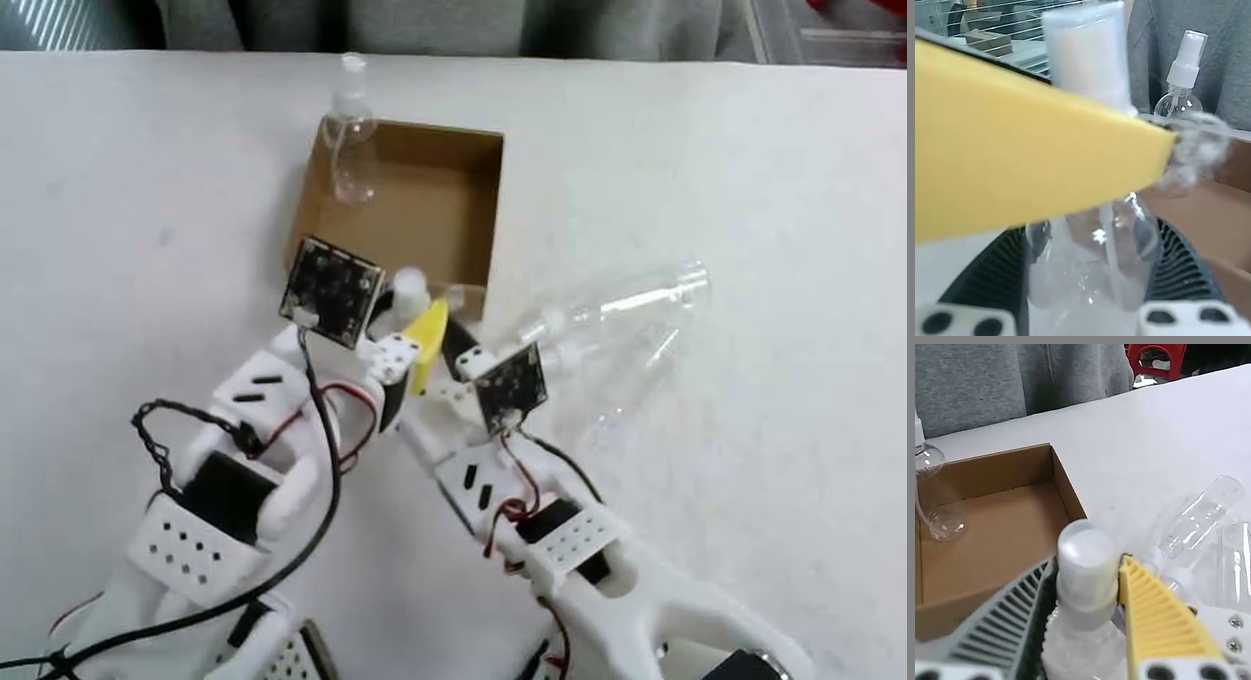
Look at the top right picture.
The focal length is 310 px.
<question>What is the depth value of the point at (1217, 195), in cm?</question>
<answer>32.3</answer>
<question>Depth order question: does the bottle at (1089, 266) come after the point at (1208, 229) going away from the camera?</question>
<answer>No</answer>
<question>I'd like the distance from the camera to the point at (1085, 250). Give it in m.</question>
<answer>0.099</answer>
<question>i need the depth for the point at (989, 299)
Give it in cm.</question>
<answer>8.4</answer>
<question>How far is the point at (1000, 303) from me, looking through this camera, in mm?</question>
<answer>84</answer>
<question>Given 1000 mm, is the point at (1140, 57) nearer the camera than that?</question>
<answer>Yes</answer>
